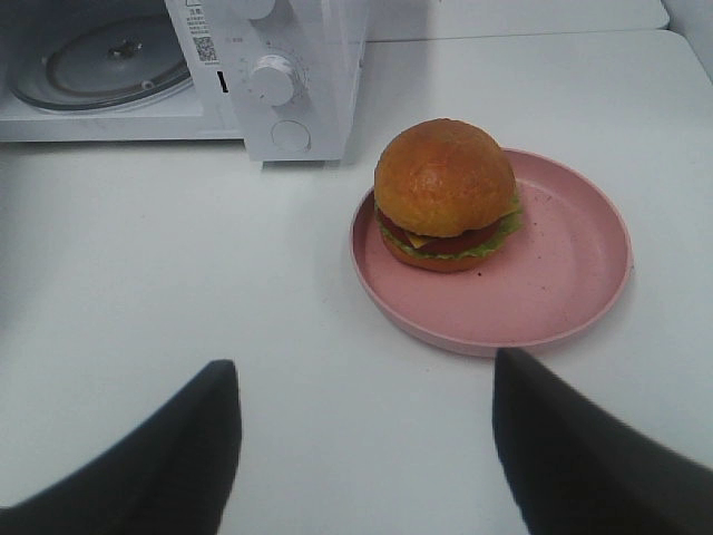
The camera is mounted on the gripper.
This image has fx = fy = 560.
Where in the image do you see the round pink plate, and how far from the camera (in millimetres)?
(535, 269), 441 mm

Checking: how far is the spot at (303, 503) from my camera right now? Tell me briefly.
Close to 343 mm.

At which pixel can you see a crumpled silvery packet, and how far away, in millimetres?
I don't see the crumpled silvery packet anywhere in the frame.

